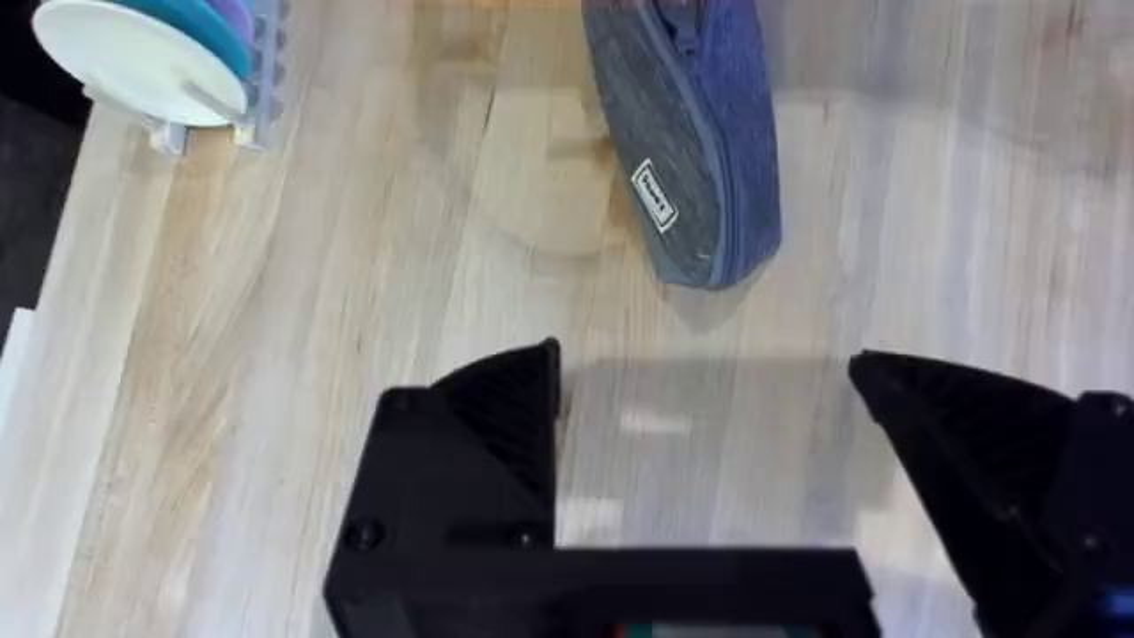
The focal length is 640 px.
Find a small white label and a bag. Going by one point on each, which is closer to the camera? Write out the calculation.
Small white label: at (644, 179), depth: about 35.7 cm
Bag: at (675, 46), depth: about 31.0 cm
Comparison: 31.0 < 35.7
Closer to the camera: bag
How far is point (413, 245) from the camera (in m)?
0.42
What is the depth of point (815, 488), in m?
0.36
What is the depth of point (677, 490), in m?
0.37
